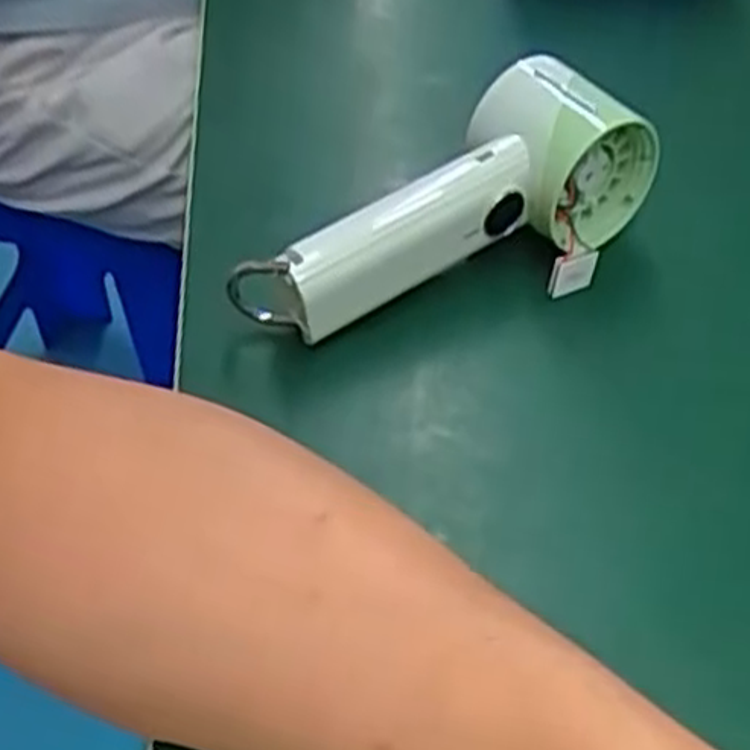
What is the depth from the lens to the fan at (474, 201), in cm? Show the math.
Edges: (309, 347), (631, 109)
True size across the view ≈ 16.8 cm
Size in the image = √((631 − 309)² + (347 − 109)²) = 400 px
Focal length ≈ 1030 px
Depth = focal length × true size ÷ size in the image = 1030 × 16.8 ÷ 400 = 43.3 cm
